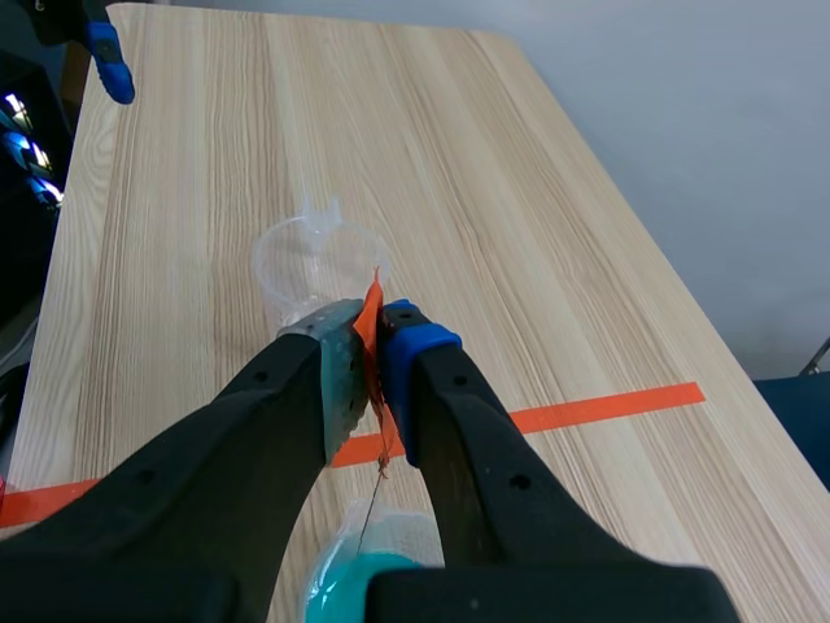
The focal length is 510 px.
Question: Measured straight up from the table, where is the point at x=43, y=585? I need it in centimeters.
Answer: Its height is 30.2 cm.

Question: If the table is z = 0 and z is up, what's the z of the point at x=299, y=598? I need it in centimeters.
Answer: Its height is 0.0 cm.

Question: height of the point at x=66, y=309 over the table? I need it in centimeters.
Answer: Its height is 0.0 cm.

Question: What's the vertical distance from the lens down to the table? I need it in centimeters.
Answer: The camera is at 35.8 cm.

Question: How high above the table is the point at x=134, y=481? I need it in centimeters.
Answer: It's 28.9 cm up.

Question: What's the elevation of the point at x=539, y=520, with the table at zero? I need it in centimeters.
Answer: It's 29.9 cm up.

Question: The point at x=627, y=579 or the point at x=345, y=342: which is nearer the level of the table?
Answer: The point at x=345, y=342 is lower.

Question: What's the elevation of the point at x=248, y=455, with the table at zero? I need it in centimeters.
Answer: Its height is 28.0 cm.

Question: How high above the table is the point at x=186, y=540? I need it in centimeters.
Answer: It's 28.6 cm up.

